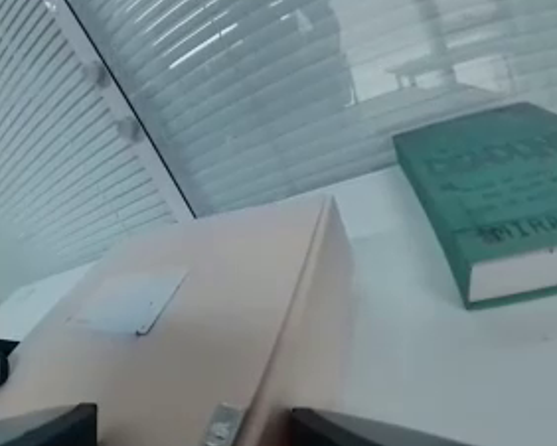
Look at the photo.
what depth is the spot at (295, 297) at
11.3 cm.
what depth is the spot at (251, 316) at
10.9 cm.
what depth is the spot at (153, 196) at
49.2 cm.
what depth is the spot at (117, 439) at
7.7 cm.
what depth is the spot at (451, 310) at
19.1 cm.
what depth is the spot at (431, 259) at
23.2 cm.
